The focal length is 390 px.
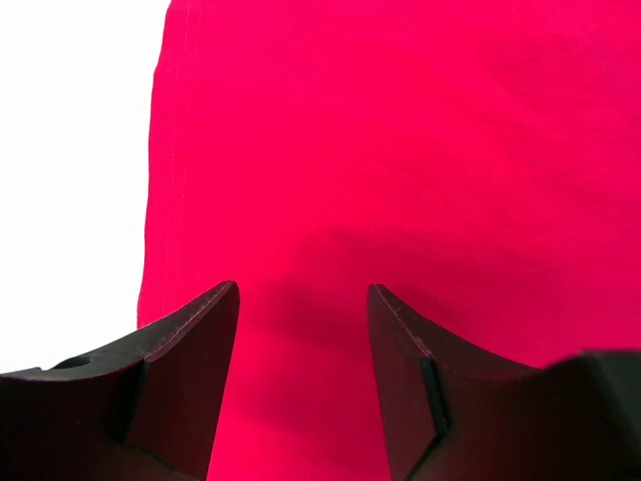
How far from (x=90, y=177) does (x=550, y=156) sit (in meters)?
0.24

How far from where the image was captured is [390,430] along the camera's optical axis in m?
0.11

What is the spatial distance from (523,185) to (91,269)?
0.23m

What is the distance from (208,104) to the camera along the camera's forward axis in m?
0.20

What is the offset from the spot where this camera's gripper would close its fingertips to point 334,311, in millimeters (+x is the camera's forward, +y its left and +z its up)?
(47, -14, -15)

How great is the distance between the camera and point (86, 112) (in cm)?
21.8

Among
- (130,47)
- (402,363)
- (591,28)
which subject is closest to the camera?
(402,363)

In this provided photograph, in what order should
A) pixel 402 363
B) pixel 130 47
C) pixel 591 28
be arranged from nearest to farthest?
pixel 402 363 < pixel 591 28 < pixel 130 47

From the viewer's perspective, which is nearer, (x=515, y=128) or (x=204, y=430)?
(x=204, y=430)

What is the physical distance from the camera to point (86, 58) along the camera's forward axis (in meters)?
0.22

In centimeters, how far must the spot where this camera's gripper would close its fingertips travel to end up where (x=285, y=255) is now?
5.3

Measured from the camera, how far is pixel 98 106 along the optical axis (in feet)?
0.71

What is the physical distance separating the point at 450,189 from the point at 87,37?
215 millimetres

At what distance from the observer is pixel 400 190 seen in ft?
0.63

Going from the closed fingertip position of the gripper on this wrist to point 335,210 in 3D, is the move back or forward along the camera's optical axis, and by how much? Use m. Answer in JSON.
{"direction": "forward", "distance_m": 0.048}

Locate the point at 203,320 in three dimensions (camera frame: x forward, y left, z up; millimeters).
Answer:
(108, 31, -20)

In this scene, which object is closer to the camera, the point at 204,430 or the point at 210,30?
the point at 204,430

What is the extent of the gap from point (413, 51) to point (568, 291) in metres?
0.14

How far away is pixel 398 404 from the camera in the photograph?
9.9 centimetres

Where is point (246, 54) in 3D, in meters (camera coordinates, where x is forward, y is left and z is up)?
(0.203, 0.036, 0.100)

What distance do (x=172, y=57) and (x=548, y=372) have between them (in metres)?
0.23

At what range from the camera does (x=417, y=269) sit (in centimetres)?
19.2

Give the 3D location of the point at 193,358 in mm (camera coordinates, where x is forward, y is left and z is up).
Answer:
(99, 31, -28)

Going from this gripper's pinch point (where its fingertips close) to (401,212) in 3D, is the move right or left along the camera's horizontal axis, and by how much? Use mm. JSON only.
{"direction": "right", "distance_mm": 47}

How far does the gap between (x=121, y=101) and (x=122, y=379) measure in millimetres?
198

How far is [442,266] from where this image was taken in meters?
0.19

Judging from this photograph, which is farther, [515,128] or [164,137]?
[164,137]
